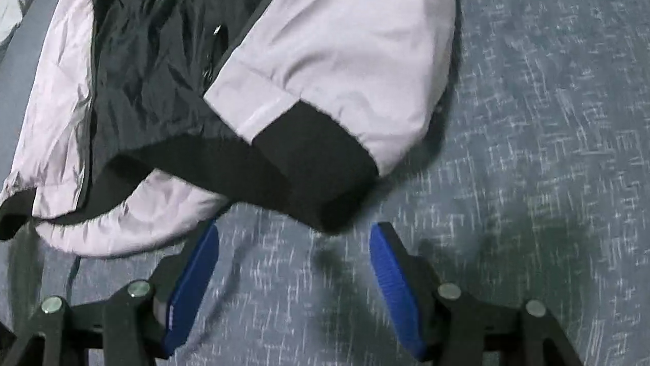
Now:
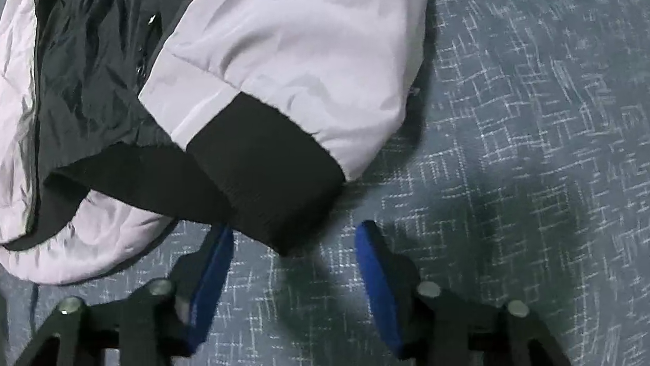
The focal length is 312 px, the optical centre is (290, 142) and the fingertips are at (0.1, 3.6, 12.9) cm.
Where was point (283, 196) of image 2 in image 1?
[330, 184]
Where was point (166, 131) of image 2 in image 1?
[231, 127]
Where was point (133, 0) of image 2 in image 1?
[198, 11]
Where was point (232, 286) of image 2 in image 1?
[276, 261]
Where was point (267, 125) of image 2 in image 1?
[321, 128]
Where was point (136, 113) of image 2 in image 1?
[198, 111]
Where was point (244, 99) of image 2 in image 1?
[302, 106]
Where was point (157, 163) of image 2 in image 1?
[222, 153]
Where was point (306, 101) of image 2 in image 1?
[353, 111]
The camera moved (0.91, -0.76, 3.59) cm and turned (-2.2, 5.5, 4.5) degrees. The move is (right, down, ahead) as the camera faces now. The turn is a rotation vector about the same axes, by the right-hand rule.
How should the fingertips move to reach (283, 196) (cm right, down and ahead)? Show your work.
Match in image 1: (330, 184)
Lens distortion: small
With the camera's turn undone = (330, 184) rotated by (2.2, -5.5, -4.5) degrees = (302, 170)
Parallax in y = 170 - 196 = -26 px
Pixels from centre = 170 - 142 = 28 px
Depth = (focal length * move down - pixels from centre * move ahead) / parallax = (312 * (-0.76) - 28 * 3.59) / (-26) = (-237.12 - 100.52) / (-26) = -337.64 / (-26) = 13.0 cm
Right of the camera = (x - centre x) * depth / focal length = (283 - 290) * 13.0 / 312 = -0.3 cm
Down from the camera = (y - centre y) * depth / focal length = (196 - 142) * 13.0 / 312 = 2.2 cm
From the fingertips = (right, down, depth) - fingertips = (-0.3, 2.2, 13.0) - (0.1, 3.6, 12.9) = (-0.4, -1.4, 0.1) cm
Would closing now pinch that exact spot? maybe
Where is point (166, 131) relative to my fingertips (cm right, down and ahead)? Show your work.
Match in image 1: (231, 127)
Lens distortion: too large to triangulate
Depth ~ 16.8 cm
Right of the camera ~ -7.1 cm
Down from the camera ~ -0.7 cm
From the fingertips = (right, down, depth) - fingertips = (-7.1, -0.7, 16.8) - (0.1, 3.6, 12.9) = (-7.2, -4.3, 3.9) cm
Would closing now pinch that exact spot? no
